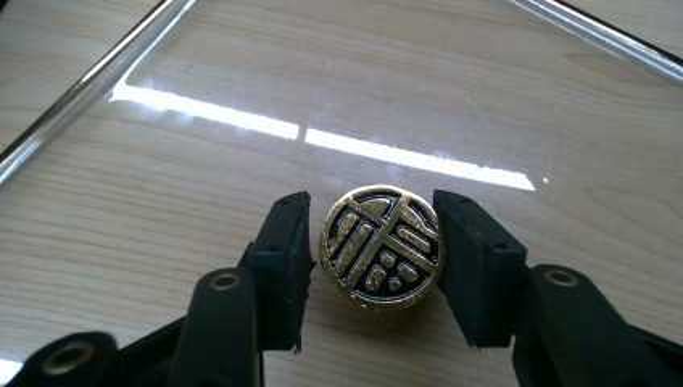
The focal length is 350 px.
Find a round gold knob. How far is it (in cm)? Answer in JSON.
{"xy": [382, 255], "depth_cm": 8.3}
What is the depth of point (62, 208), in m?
0.123
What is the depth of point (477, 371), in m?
0.108
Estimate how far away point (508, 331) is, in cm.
7.2
